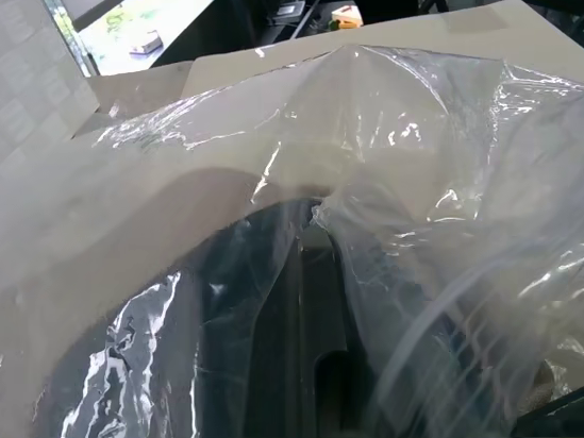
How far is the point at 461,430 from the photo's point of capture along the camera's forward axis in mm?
78

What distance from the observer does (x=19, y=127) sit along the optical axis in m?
0.284

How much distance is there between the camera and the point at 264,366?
61 millimetres

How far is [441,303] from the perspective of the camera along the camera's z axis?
0.331 ft

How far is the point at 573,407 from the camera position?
94mm

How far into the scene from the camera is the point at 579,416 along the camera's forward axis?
0.299 ft

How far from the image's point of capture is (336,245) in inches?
3.33

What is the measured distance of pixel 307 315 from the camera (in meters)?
0.067

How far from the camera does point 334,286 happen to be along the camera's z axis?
7.2cm
